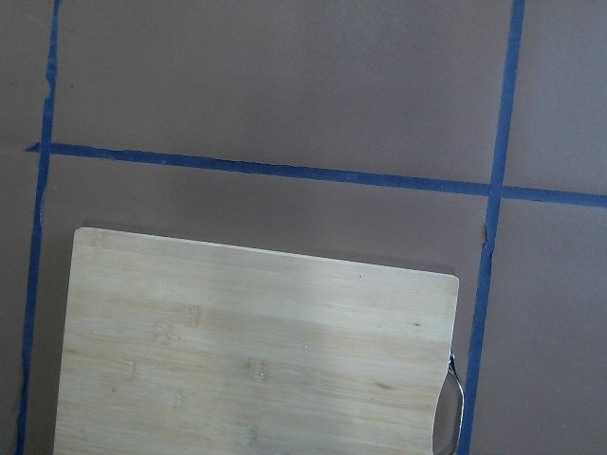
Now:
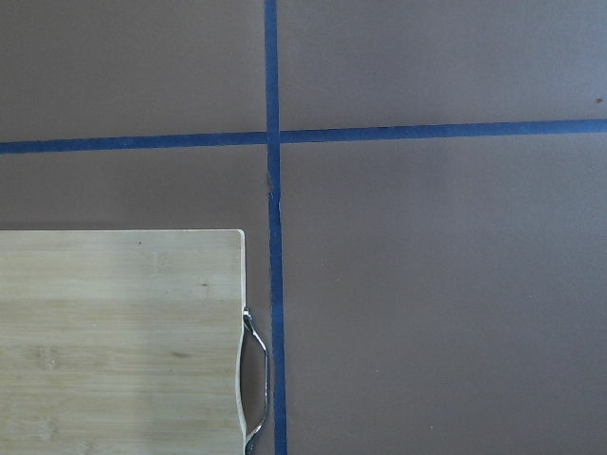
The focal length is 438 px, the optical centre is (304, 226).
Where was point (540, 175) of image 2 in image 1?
out of view
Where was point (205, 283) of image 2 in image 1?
[417, 323]
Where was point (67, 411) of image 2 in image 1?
[269, 422]
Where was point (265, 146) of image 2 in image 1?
[485, 198]
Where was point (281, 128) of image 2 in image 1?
[504, 183]
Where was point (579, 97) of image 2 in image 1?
out of view
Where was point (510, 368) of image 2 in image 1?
out of view
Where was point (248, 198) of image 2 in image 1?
[462, 246]
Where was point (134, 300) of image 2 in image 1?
[346, 328]
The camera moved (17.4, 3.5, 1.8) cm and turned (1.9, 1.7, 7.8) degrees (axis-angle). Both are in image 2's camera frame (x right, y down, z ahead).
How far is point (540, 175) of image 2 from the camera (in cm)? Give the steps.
Same point in image 1: out of view, so can't triangulate
Depth ~ 35.5 cm
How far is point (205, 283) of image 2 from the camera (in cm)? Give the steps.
Same point in image 1: (417, 323)
Lens distortion: small
With the camera's turn undone = (417, 323) rotated by (-1.9, -1.7, -7.8) degrees = (417, 322)
Shift in x = 417 - 205 = 212 px
Pixels from centre = 417 - 304 = 113 px
Depth = (focal length * move right - pixels from centre * move ahead) / shift = (438 * 17.4 - 113 * 1.8) / 212 = (7621.2 - 203.4) / 212 = 7417.8 / 212 = 35.0 cm
